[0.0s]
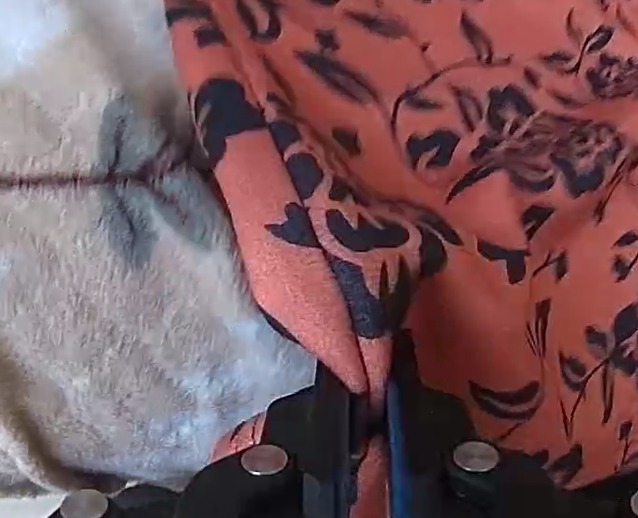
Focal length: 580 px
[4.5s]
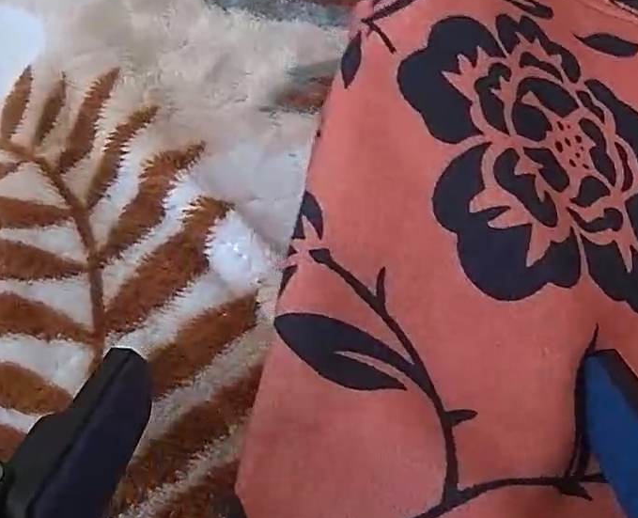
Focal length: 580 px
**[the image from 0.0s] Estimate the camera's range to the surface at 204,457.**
18.6cm

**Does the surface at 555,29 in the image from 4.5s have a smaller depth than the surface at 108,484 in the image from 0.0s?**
Yes

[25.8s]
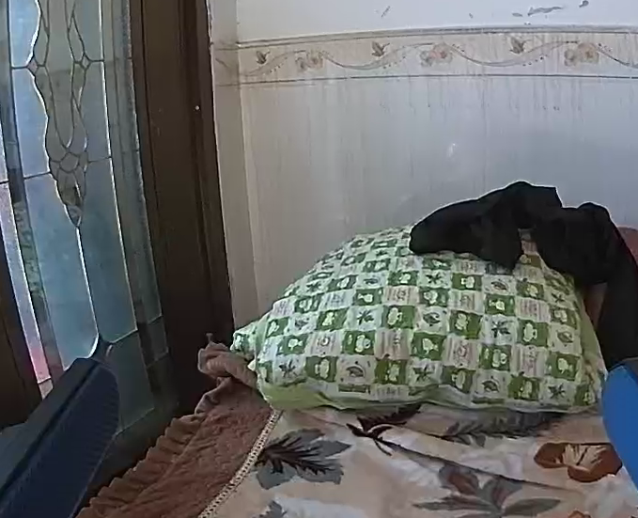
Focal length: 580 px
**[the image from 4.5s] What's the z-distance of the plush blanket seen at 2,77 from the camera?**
16.5cm

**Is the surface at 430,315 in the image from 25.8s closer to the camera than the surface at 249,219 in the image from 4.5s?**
No

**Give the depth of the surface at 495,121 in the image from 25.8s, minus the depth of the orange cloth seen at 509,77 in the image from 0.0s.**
86.2cm

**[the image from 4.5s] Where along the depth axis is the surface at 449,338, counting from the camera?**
10.7cm

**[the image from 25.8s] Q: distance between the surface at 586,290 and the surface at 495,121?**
40.1cm

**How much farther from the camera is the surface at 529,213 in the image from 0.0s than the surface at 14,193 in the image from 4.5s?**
6.0cm

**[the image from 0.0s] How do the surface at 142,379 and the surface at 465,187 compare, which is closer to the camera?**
The surface at 142,379

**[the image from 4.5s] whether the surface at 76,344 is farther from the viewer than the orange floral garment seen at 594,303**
Yes

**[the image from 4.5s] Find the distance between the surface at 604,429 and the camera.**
9.5cm

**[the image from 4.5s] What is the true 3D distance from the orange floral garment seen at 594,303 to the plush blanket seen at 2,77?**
18.6cm

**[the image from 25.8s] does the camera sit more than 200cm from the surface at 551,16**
No

